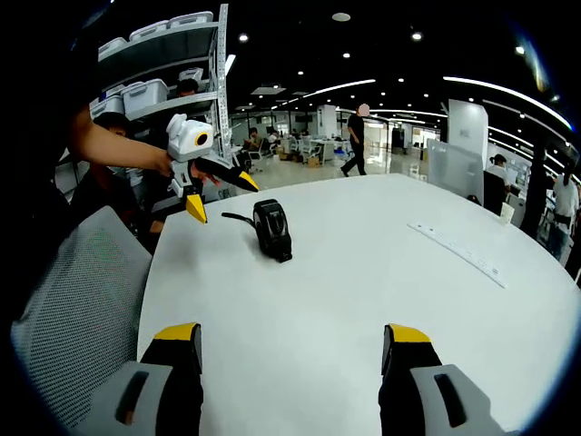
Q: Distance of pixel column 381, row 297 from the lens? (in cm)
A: 23.5 centimeters
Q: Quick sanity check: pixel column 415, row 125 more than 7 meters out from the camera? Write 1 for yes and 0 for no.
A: 0
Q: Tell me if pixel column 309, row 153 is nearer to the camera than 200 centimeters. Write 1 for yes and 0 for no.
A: 0
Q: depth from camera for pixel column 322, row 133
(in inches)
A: 208.1 inches
